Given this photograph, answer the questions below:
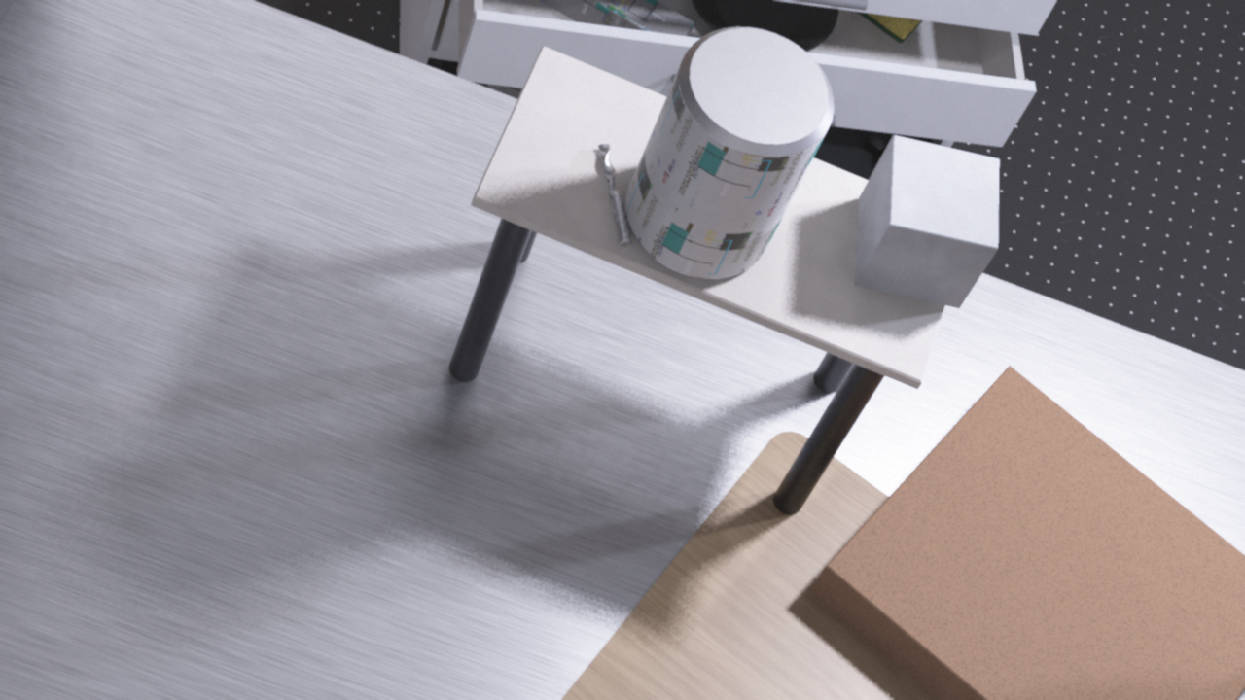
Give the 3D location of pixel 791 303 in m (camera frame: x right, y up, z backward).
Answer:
(0.082, 0.023, -1.242)

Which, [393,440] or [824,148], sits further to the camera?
[824,148]

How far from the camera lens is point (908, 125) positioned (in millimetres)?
2461

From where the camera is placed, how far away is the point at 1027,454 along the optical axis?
1.39 meters

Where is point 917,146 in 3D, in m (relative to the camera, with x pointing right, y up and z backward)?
(0.144, 0.099, -1.242)

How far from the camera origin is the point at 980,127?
2467 mm

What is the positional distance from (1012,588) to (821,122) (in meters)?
0.31

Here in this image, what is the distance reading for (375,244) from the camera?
4.586ft

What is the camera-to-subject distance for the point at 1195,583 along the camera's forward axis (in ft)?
4.50

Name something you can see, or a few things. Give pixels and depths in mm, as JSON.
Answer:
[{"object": "can", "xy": [728, 152], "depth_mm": 1150}]

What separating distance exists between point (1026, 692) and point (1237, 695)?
0.12m

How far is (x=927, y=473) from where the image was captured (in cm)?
136.8

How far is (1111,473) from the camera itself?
1397 mm

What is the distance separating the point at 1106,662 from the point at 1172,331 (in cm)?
144.3

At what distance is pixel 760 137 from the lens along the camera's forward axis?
3.769 feet

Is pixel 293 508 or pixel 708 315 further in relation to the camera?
pixel 708 315

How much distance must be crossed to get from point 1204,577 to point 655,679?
311 millimetres

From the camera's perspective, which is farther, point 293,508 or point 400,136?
point 400,136
